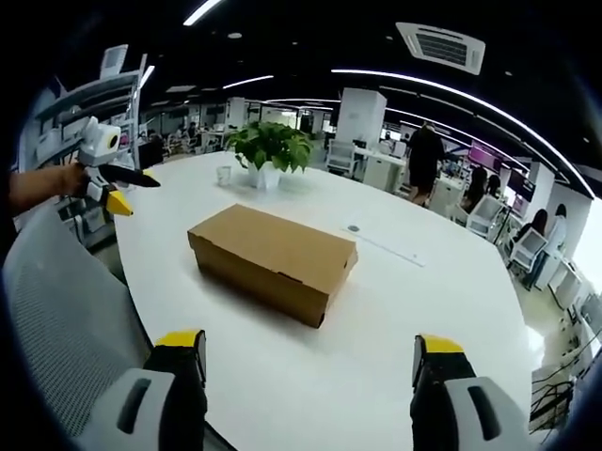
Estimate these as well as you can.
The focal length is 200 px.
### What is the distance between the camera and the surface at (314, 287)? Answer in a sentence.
The camera sees the surface at (314, 287) at a depth of 263 millimeters.

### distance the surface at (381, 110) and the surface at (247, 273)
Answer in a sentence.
A string stretched from the surface at (381, 110) to the surface at (247, 273) would measure 6243 millimeters.

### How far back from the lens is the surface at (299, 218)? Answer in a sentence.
The camera's distance to the surface at (299, 218) comes out to 636 millimeters.

